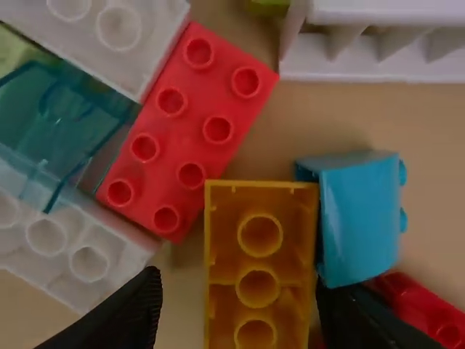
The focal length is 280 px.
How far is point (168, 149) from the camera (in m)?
0.086
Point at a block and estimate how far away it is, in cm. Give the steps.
Pixel: (208, 94)
Endpoints: (134, 221), (236, 48)
Size in the image = sqrt((236 - 134)**2 + (221 - 48)**2) = 201 px
Physical size ~ 6.1 cm
Distance = focal length * physical size / size in the image = 280 * 6.1 / 201 = 8.5 cm
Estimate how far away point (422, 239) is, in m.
0.111
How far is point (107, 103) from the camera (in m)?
0.082
